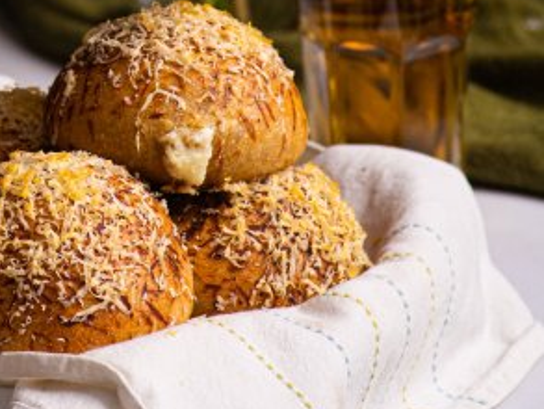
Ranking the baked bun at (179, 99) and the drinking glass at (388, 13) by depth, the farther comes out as the drinking glass.
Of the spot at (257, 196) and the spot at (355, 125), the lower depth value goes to the spot at (257, 196).
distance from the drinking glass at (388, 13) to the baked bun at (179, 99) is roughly 20.6 cm
